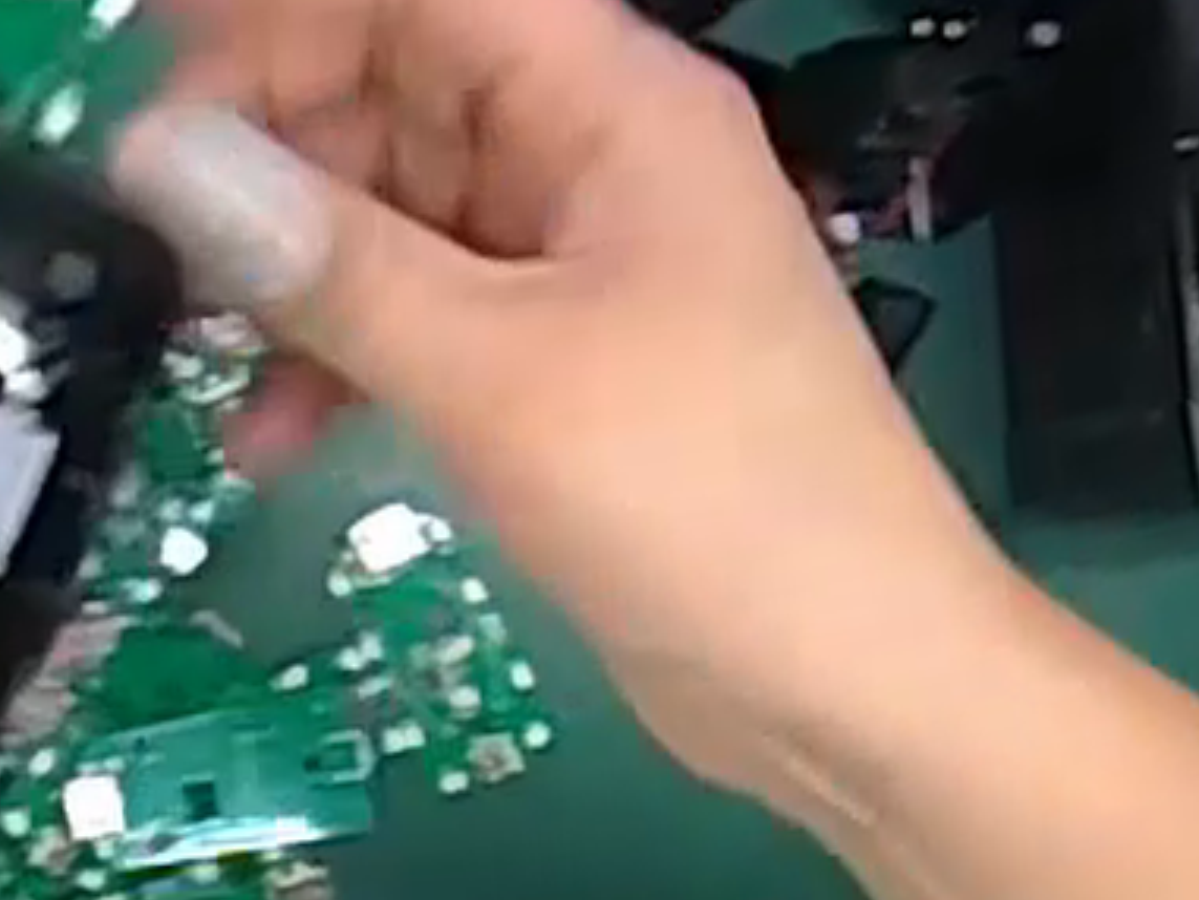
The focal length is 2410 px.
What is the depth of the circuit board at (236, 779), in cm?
52.3
